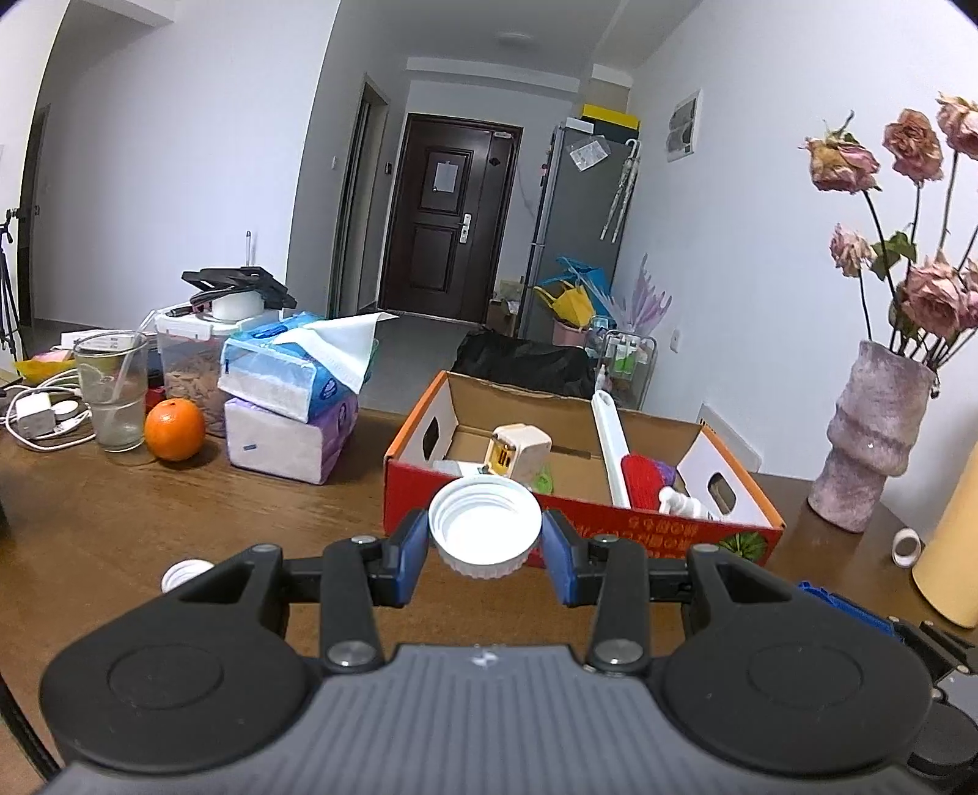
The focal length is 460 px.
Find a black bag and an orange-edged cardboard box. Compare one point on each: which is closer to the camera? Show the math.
Black bag: at (487, 354), depth ≈ 151.2 cm
Orange-edged cardboard box: at (725, 492), depth ≈ 42.6 cm
Comparison: 42.6 < 151.2
Answer: orange-edged cardboard box
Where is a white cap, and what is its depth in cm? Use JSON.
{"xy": [483, 520], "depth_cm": 14.8}
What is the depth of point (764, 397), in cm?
110.8
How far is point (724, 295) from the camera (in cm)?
140.5
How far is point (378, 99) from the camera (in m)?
3.13
